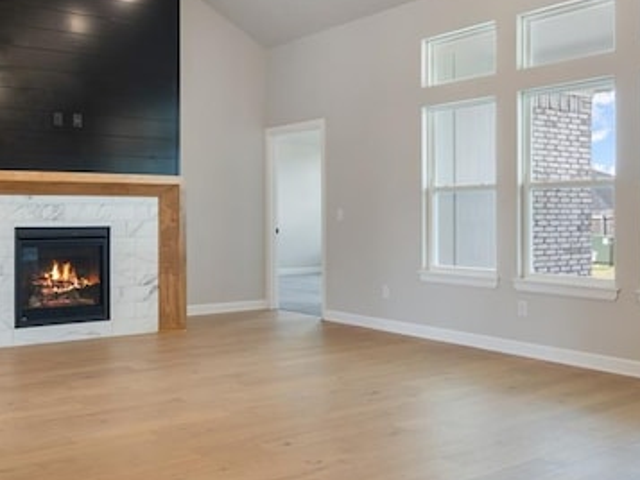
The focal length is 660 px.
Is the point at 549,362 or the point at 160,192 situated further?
the point at 160,192

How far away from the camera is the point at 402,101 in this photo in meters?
6.47

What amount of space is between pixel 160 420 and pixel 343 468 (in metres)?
1.17

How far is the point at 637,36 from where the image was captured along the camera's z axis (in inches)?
193

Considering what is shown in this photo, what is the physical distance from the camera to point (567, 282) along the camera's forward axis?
538cm

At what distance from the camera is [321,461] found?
10.3 ft

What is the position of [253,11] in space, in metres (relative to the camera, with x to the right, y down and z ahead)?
(-0.75, -2.57, 7.29)

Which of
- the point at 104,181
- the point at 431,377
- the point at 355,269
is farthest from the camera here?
the point at 355,269

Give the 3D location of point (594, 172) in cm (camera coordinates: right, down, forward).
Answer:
(208, -53, 534)

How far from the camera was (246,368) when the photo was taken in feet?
16.3

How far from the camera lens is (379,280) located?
22.2 feet

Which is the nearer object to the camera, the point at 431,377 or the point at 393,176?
the point at 431,377

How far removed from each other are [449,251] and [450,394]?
2138mm

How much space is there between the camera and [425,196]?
6344 millimetres

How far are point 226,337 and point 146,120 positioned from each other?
2186 millimetres

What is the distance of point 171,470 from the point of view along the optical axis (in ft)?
9.73

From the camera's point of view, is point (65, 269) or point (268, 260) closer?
point (65, 269)

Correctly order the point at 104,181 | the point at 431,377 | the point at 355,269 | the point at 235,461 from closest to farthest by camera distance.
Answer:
the point at 235,461 < the point at 431,377 < the point at 104,181 < the point at 355,269

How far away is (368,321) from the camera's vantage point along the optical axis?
22.6ft

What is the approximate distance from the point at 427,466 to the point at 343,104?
4.64 m

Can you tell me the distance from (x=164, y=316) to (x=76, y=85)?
238cm

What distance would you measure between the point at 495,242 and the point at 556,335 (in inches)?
36.1

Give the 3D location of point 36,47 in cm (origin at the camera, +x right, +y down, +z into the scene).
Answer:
(-245, -167, 542)
